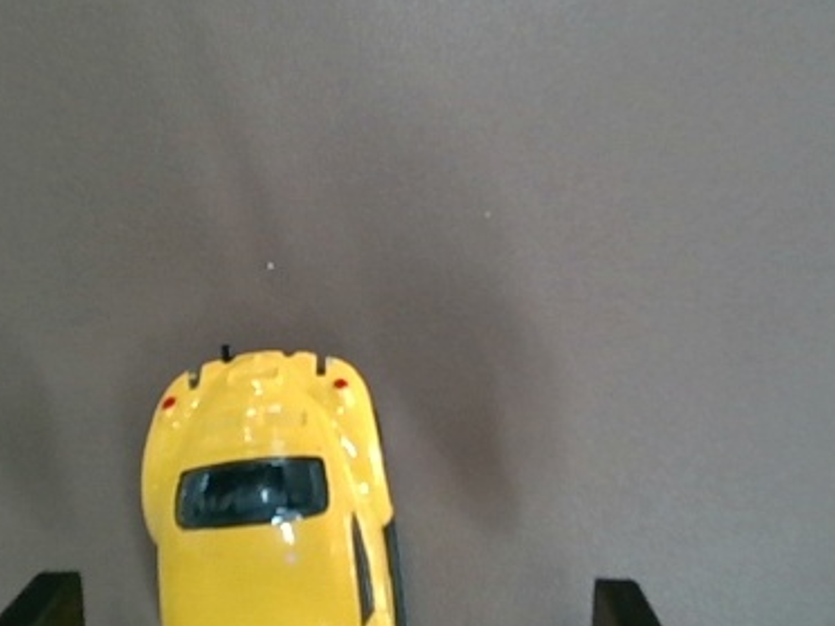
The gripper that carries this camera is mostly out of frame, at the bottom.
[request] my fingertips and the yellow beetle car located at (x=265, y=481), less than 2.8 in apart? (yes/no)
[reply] yes
